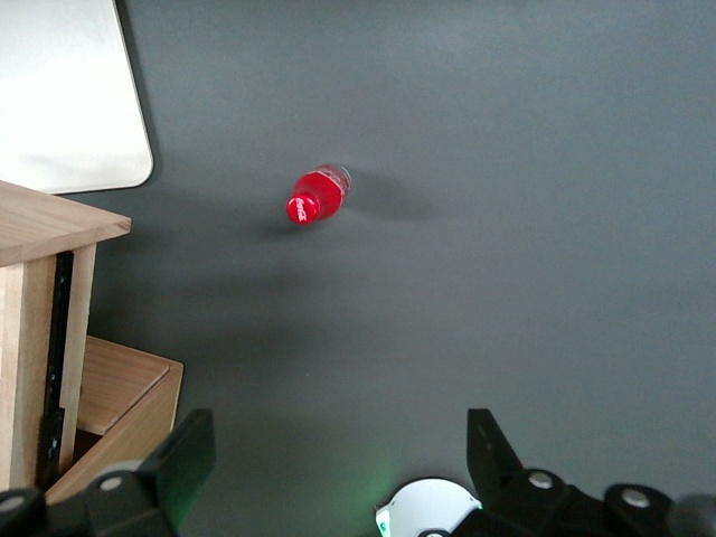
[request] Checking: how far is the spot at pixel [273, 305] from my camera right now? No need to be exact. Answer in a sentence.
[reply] The depth is 62 centimetres.
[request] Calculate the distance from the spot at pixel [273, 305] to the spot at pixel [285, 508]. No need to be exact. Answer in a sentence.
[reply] The distance is about 38 centimetres.
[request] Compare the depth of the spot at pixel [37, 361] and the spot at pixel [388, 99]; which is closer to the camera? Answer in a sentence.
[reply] The spot at pixel [37, 361] is the nearer one.
